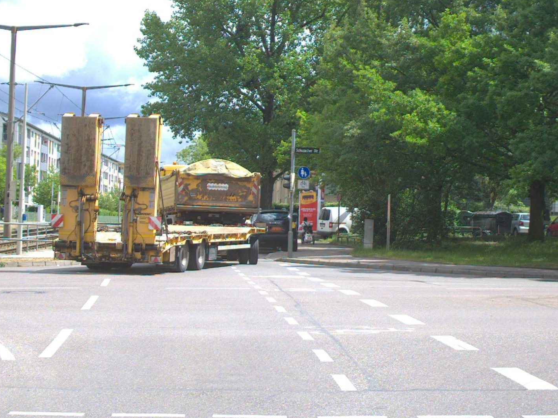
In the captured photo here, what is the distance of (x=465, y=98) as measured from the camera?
44.2m

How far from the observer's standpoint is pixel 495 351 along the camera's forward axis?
13.7 meters

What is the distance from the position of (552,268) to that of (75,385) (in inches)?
1059

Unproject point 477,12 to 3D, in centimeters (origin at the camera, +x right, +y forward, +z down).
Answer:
(664, 4490, -653)

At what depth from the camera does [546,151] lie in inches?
1420

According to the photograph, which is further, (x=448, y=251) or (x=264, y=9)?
(x=264, y=9)

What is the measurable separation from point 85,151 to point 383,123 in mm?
17372

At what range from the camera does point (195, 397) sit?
1014 cm

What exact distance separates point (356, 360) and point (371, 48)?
125 feet

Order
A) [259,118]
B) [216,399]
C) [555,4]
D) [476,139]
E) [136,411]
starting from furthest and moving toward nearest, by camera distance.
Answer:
1. [259,118]
2. [476,139]
3. [555,4]
4. [216,399]
5. [136,411]

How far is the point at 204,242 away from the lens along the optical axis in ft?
105

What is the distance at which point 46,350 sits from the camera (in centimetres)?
1305

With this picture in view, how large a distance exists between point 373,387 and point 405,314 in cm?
741

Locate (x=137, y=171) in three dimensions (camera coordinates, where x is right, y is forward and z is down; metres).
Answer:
(-3.07, 29.00, -0.80)

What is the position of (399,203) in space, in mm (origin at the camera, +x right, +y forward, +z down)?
(4120, 45746, -174)

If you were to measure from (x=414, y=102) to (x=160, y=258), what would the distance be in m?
15.5

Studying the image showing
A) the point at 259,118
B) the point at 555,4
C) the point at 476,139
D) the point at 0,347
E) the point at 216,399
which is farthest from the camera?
the point at 259,118

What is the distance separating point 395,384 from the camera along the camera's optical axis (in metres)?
11.2

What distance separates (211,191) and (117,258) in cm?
1081

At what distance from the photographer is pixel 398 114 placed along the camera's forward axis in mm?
42885

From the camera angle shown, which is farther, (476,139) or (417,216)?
(417,216)

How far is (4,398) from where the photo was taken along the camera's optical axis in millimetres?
9926

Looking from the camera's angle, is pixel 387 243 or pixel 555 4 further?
pixel 387 243
